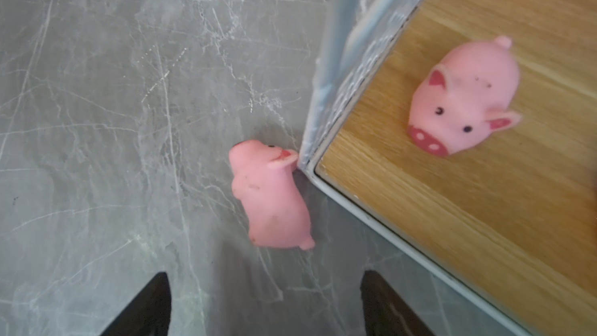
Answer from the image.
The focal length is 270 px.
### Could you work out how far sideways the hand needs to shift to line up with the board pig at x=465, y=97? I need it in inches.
right: 3.0

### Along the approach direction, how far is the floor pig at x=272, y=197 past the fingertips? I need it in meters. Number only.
0.021

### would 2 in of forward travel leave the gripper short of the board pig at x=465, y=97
nope

